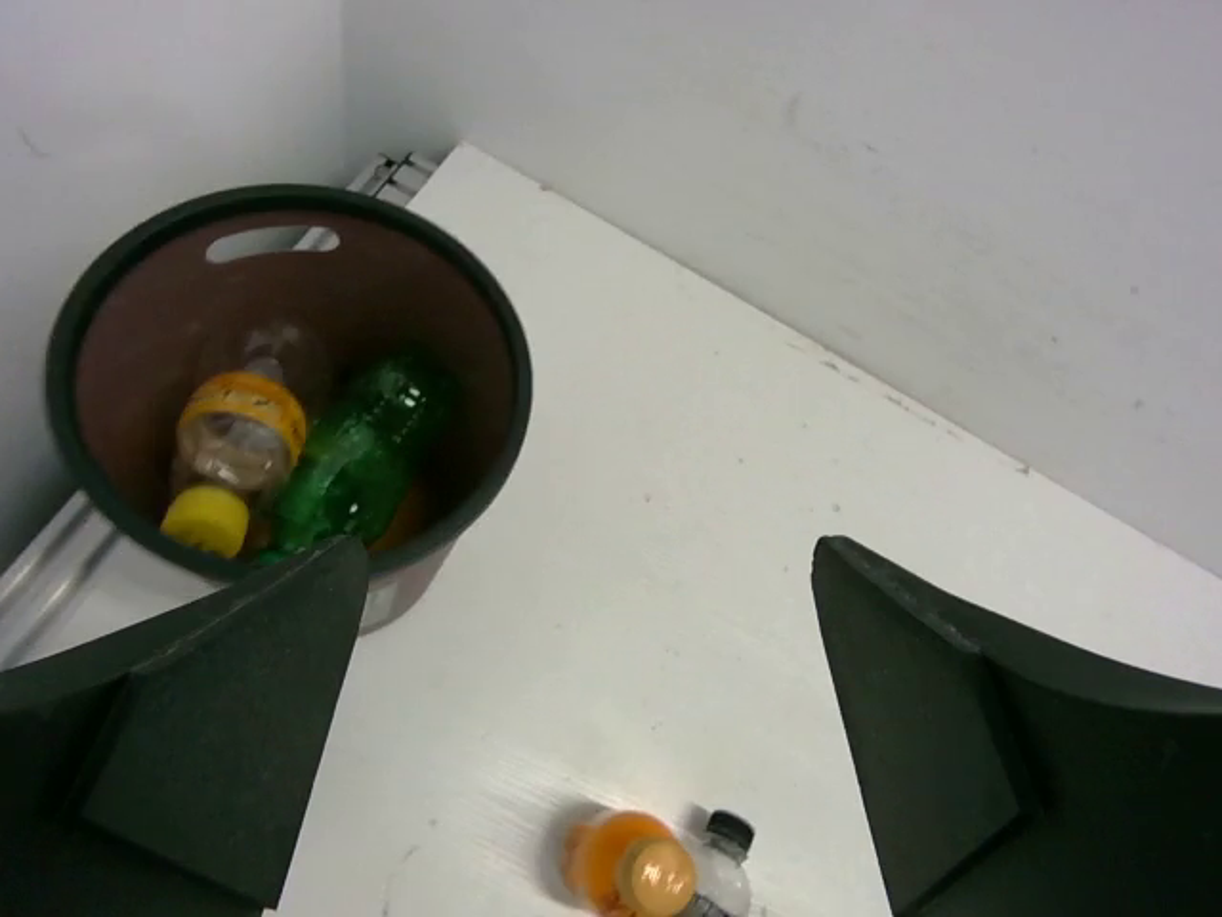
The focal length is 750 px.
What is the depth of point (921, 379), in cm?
72.1
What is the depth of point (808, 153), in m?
0.582
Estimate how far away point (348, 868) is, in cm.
45.4
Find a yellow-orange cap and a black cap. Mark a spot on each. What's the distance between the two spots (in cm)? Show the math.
Yellow-orange cap: at (655, 879), depth ≈ 39.3 cm
Black cap: at (728, 826), depth ≈ 49.8 cm
Gap in the image plane ≈ 5.9 cm
Depth gap = 49.8 - 39.3 = 10.5 cm
Distance = sqrt(gap in the image plane^2 + depth gap^2) = sqrt(5.9^2 + 10.5^2) = 12.0 cm
